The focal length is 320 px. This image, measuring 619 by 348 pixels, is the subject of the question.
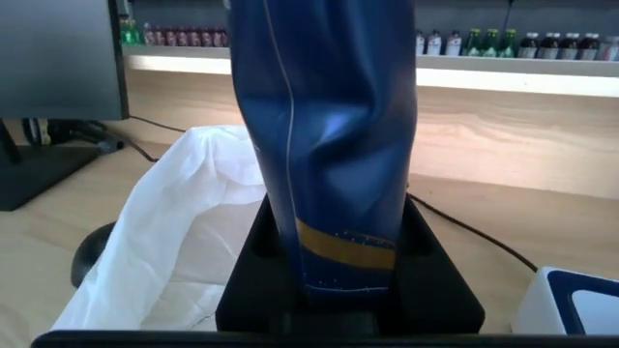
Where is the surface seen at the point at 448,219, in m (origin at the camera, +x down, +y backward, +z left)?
(0.058, -0.409, -0.183)

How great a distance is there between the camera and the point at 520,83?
12.32 inches

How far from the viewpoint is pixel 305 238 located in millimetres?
63

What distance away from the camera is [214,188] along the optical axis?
0.34 metres

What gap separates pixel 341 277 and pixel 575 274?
0.26 m

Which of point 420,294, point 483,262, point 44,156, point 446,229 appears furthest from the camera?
point 44,156

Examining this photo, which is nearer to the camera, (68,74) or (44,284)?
(44,284)

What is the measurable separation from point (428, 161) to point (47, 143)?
65.7cm

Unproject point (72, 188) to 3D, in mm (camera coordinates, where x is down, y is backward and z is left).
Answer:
(18, -453, 340)

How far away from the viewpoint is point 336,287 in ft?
0.22

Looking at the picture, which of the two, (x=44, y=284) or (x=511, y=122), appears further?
(x=511, y=122)

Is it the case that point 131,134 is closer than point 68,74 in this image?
No

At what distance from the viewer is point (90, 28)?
37.8 cm

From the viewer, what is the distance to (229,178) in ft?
1.11

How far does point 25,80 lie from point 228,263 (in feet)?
1.18

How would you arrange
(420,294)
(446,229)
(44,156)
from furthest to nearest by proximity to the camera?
(44,156) → (446,229) → (420,294)

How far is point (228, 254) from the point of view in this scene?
330 millimetres

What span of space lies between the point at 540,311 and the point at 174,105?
535mm

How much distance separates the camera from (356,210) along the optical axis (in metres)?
0.06

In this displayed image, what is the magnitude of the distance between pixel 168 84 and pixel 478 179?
1.677 ft

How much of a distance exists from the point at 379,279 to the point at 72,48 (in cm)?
47.6

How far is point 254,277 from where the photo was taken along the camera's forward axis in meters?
0.07

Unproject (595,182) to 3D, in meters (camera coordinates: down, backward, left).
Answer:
(0.009, -0.447, -0.412)
